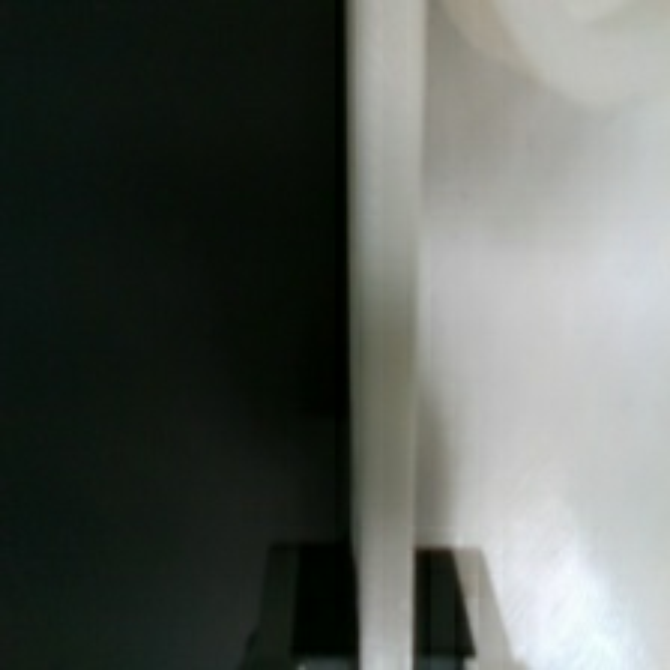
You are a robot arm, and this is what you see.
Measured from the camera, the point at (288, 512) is 0.114 m away.
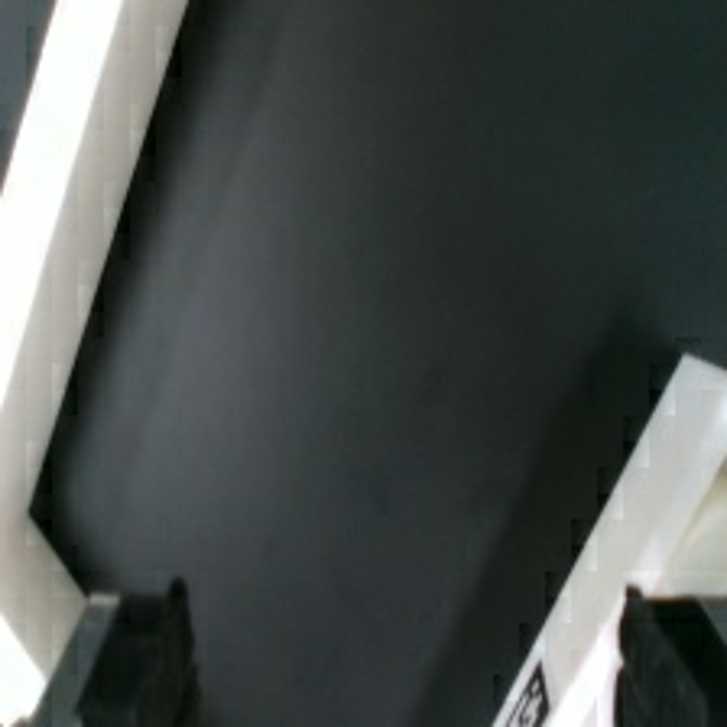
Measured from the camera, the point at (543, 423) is 0.174 m away.
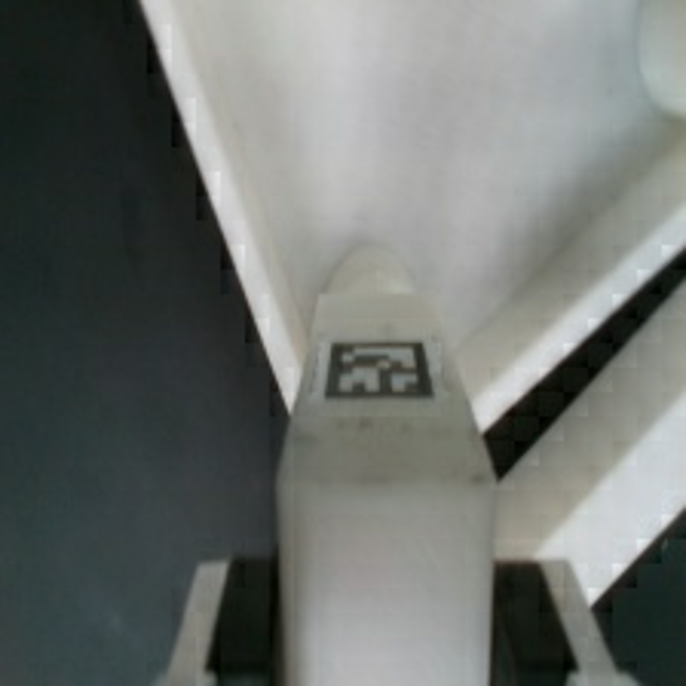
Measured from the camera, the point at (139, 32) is 0.148 m away.
